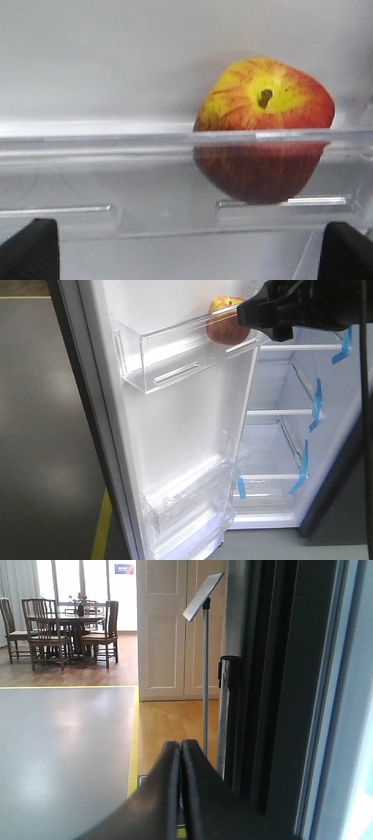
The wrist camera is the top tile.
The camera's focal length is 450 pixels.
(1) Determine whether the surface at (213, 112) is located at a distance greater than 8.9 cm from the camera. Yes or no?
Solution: yes
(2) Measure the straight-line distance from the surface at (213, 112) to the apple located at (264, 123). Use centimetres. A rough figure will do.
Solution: I'd say 3 cm.
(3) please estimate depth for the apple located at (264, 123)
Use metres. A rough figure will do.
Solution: About 0.20 m from the camera.
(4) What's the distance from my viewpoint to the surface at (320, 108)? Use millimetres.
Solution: About 232 mm.
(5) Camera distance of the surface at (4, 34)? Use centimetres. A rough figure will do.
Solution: About 24 cm.
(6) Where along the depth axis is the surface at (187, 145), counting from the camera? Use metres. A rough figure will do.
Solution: 0.20 m.
